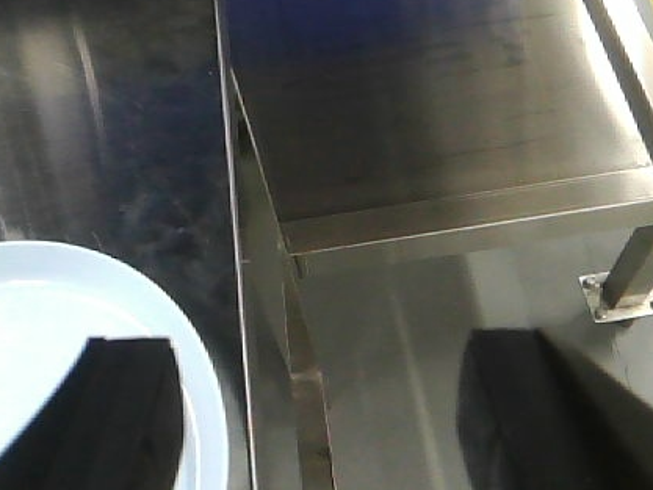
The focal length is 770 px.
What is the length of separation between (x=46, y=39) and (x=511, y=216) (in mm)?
495

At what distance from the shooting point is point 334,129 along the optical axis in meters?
0.853

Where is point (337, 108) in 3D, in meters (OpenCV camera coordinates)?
(0.013, -0.153, 0.867)

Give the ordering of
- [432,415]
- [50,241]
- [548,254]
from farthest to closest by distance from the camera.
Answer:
[548,254], [432,415], [50,241]

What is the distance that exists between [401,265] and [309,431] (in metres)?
0.332

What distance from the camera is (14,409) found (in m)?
0.295

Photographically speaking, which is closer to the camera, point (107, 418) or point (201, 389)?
point (107, 418)

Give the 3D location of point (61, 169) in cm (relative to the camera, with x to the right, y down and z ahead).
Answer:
(-11.9, -3.4, 34.8)

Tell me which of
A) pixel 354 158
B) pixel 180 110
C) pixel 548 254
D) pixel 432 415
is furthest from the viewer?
pixel 548 254

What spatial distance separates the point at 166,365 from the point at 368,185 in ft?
2.356

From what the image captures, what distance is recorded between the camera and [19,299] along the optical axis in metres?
0.312

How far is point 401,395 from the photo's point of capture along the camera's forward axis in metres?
1.090

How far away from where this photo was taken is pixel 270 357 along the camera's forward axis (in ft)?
1.157

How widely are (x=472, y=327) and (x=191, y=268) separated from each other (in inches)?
34.16

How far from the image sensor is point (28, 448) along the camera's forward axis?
0.086m

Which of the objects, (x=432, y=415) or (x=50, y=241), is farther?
(x=432, y=415)

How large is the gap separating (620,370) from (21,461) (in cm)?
110.0

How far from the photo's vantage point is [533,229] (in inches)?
30.47

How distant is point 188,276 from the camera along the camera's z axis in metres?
0.319

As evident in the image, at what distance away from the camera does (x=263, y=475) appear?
0.305 metres

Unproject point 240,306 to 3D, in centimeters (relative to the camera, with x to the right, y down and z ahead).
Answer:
(-3.4, 2.4, 31.2)

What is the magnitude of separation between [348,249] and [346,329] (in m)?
0.393

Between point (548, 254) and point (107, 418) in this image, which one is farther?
point (548, 254)
